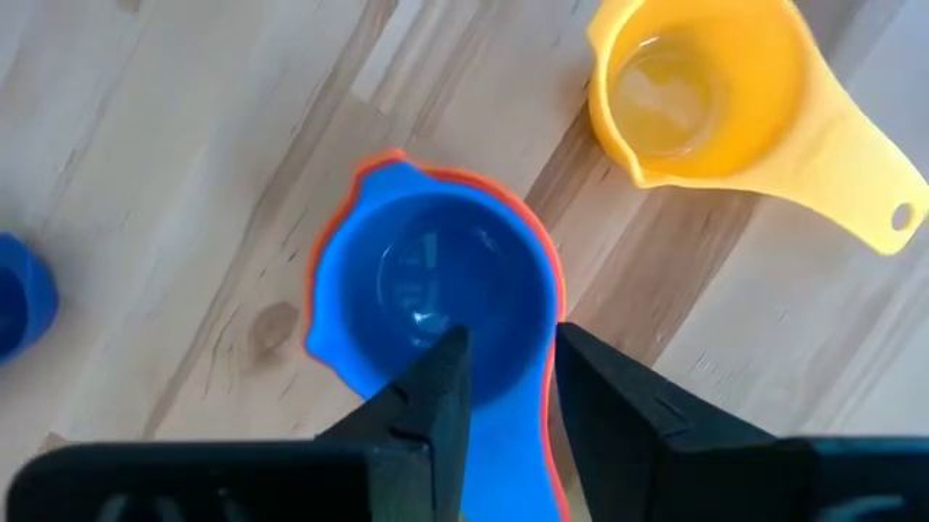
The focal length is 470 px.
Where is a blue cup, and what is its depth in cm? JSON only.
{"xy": [433, 263], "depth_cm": 18.2}
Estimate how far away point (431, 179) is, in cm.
14.5
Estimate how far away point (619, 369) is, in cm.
8.1
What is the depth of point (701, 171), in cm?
16.9
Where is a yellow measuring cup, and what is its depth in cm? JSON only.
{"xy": [723, 109], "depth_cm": 18.8}
